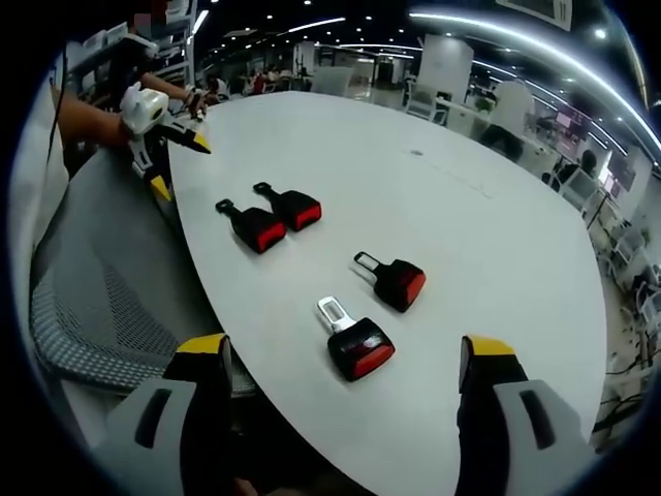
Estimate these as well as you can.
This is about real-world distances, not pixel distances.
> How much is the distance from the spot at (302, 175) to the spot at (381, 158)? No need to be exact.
23cm.
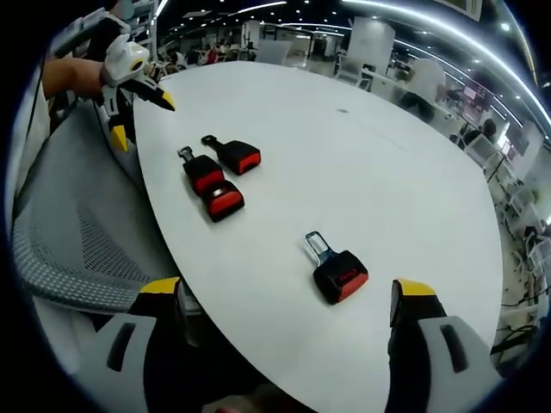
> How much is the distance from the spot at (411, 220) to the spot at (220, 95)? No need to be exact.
70cm.
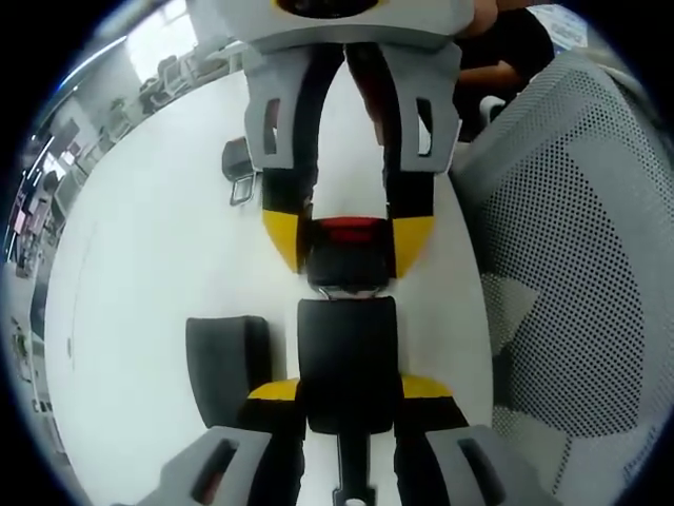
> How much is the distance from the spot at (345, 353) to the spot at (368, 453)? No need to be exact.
6cm.
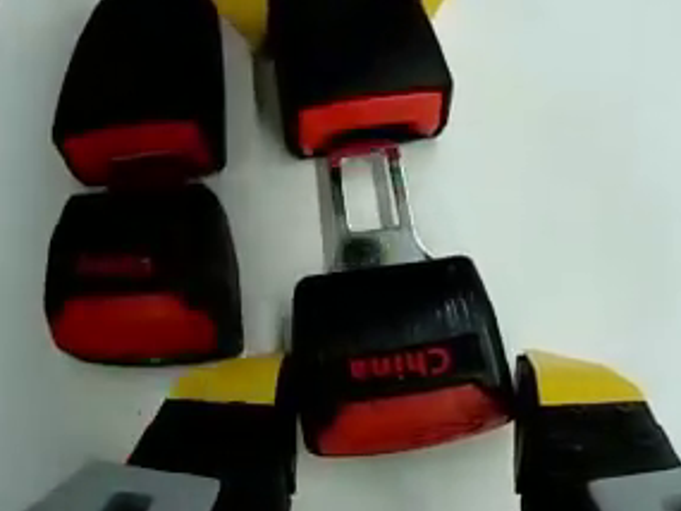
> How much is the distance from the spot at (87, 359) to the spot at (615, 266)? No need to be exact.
16cm.
